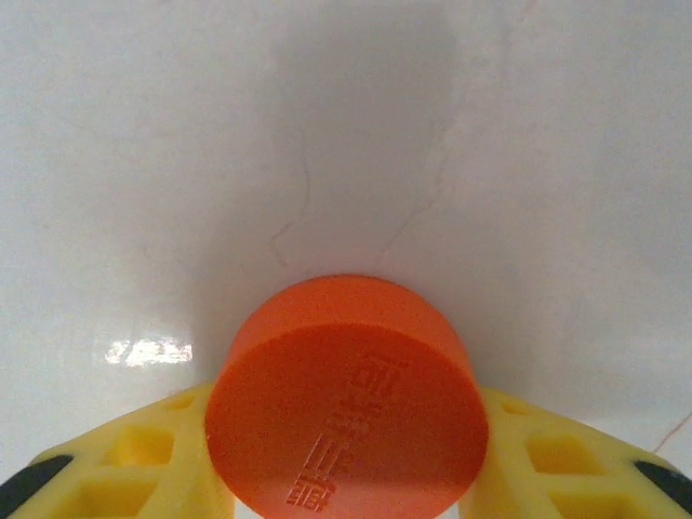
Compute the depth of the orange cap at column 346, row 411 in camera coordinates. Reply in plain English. Roughly 7.1 centimetres.
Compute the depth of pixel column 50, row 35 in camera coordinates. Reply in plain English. Roughly 6.9 centimetres.
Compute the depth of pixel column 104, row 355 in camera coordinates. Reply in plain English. Roughly 9.2 centimetres.
